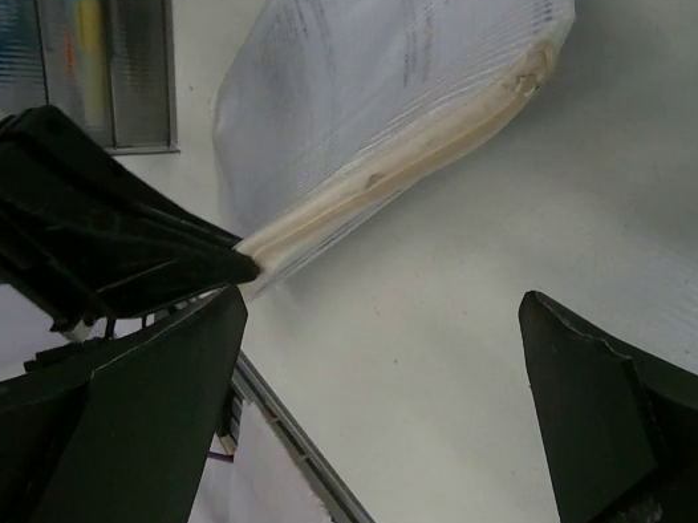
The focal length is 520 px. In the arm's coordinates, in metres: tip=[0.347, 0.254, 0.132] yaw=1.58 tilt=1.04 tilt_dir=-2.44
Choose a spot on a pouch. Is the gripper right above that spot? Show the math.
Pouch: pixel (404, 63)
Where the gripper would land: (578, 255)
Gap right in the picture ≈ -0.097 m
Gap up in the picture ≈ 0.090 m
Picture right, in the arm's axes = (cos(yaw), sin(yaw)) = (cos(1.58), sin(1.58)) = (-0.009, 1.000)
Picture up, in the arm's axes = (-sin(yaw), cos(yaw)) = (-1.000, -0.009)
Move = gap right × picture right + gap up × picture up = -0.097 × (-0.009, 1.000) + 0.090 × (-1.000, -0.009) = (-0.089, -0.098) m
Goal = tip + move = (0.347, 0.254) + (-0.089, -0.098) = (0.258, 0.156) m
Length of the move = √((-0.089)² + (-0.098)²) = 0.132 m
Lined up (within 0.02 m)? 0.132 ≥ 0.02, so no
